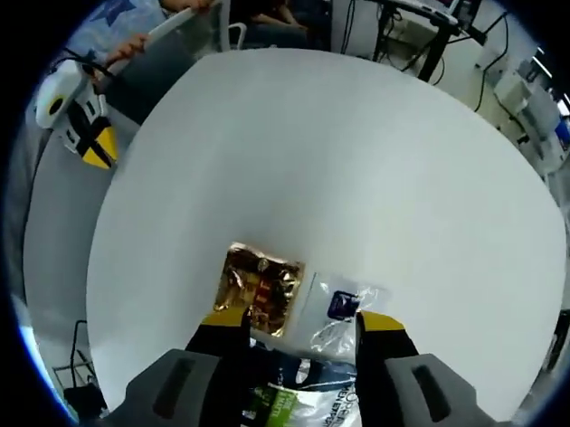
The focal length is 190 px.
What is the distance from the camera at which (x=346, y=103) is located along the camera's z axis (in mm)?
182

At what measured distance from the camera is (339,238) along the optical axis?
0.14 metres

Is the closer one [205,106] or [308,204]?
[308,204]

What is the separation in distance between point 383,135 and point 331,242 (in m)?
0.12

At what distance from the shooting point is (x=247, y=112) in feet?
0.63

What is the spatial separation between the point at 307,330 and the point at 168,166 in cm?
21.9

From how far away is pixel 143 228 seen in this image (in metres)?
0.17

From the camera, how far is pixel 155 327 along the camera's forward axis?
139mm

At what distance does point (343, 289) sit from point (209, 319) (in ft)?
0.32

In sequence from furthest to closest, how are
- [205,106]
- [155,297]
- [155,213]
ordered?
[205,106] → [155,213] → [155,297]

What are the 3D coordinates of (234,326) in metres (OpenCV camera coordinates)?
(-0.026, 0.056, 0.082)

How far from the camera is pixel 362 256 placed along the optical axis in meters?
0.14

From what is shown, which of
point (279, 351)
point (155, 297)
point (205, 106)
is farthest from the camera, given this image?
point (205, 106)

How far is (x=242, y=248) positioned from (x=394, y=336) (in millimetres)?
123

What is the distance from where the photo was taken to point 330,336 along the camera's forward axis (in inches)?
4.88

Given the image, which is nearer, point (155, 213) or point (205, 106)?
point (155, 213)

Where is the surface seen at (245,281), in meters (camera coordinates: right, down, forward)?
(-0.032, 0.053, 0.142)

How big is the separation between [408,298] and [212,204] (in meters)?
0.19

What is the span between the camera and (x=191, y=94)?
22.5cm

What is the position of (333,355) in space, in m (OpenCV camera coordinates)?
(0.037, 0.114, 0.118)

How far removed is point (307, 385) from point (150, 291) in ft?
0.57

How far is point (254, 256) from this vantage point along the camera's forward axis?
0.483 feet

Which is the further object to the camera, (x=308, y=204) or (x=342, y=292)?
(x=308, y=204)
